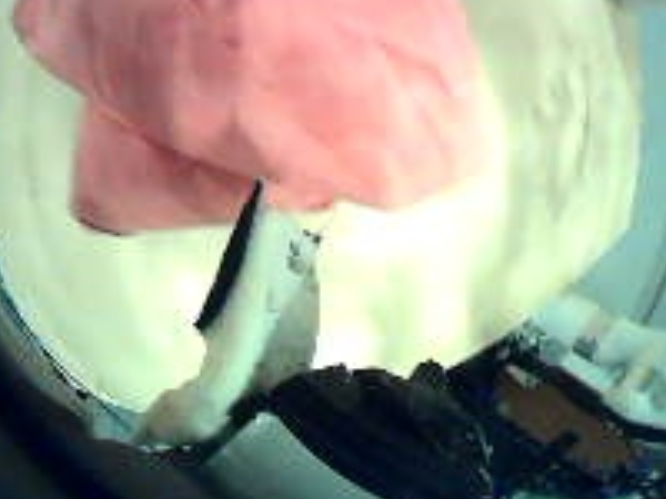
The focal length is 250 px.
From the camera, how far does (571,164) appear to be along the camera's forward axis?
0.23 meters

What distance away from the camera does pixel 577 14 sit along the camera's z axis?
12.4 centimetres

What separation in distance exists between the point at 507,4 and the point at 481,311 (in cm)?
36.3

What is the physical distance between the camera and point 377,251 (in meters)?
0.22

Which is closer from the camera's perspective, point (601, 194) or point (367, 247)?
point (367, 247)

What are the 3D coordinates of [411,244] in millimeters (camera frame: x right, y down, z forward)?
(68, -2, 226)

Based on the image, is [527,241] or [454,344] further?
[454,344]

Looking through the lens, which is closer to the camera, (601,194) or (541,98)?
(541,98)

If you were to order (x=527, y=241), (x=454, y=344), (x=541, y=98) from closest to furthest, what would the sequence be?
(x=541, y=98)
(x=527, y=241)
(x=454, y=344)

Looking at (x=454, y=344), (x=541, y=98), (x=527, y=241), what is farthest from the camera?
(x=454, y=344)

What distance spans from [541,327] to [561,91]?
0.44 m

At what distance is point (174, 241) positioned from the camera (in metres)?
0.19

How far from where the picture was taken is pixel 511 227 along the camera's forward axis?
251 millimetres

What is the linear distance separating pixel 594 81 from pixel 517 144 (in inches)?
8.48

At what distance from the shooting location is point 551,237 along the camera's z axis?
28.6cm

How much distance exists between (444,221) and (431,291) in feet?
0.26

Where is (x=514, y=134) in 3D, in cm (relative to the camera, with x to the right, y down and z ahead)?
(18.2, -10.0, 19.3)

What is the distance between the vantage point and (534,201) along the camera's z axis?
0.24 metres

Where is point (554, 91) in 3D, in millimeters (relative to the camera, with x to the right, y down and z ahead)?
(255, -154, 177)

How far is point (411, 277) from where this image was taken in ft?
0.81

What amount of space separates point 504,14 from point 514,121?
0.371 feet

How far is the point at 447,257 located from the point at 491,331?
0.606ft

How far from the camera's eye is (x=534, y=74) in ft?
0.54
